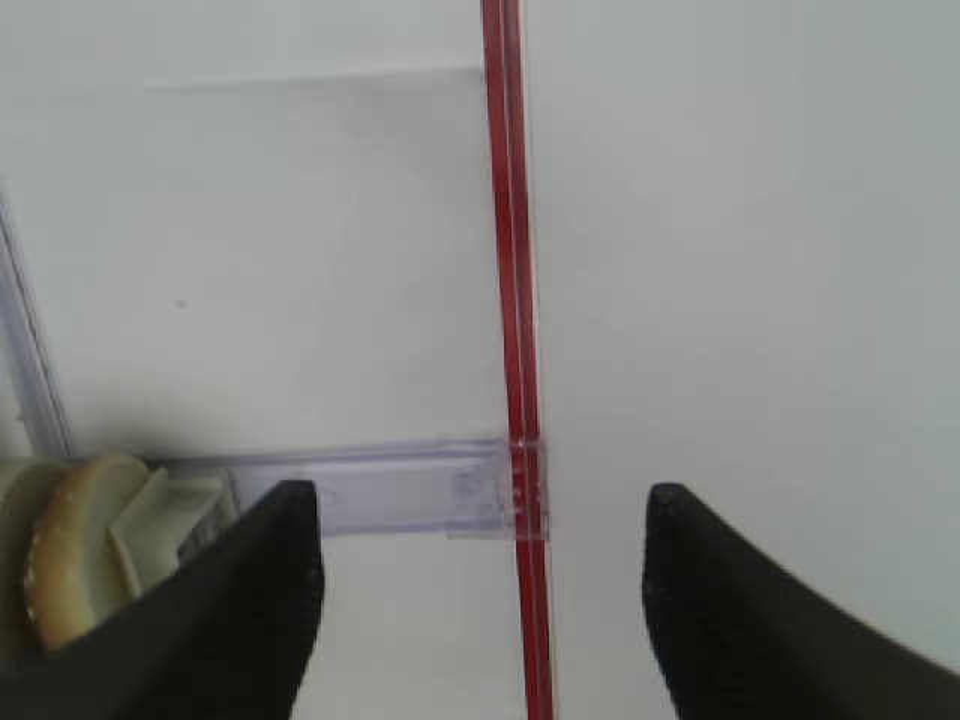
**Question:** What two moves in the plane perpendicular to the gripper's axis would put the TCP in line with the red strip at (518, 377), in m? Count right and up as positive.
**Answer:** [+0.012, -0.028]

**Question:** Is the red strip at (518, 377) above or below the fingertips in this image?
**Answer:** above

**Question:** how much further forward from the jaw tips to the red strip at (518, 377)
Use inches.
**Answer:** 4.9

